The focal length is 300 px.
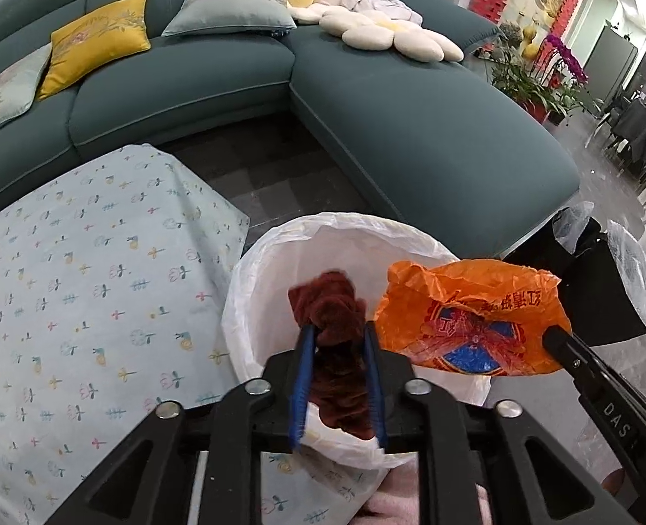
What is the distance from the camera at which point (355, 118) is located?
615mm

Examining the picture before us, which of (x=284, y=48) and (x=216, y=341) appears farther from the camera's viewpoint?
(x=284, y=48)

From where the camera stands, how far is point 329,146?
733 mm

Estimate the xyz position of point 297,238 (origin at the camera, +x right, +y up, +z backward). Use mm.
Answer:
(-26, 24, -295)

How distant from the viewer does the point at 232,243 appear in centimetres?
53.1

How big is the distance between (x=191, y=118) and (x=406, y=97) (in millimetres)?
593

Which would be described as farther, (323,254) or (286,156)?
(286,156)

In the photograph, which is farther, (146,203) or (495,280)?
(146,203)

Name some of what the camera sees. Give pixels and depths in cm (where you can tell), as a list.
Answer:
- white-lined bin [249, 304]: 24.8 cm
- teal sofa [410, 129]: 55.4 cm
- maroon scrunchie [334, 325]: 10.6 cm
- patterned desk [68, 301]

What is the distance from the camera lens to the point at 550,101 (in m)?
1.211

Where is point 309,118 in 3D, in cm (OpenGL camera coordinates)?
(-3.9, 39.2, -75.9)

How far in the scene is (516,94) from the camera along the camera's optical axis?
1.205 metres

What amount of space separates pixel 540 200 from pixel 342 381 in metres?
0.719

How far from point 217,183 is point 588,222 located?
123.9cm

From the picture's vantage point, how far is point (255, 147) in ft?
3.462

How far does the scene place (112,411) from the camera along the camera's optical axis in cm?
19.9

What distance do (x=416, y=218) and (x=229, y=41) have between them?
0.768 m

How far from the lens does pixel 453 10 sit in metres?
0.954
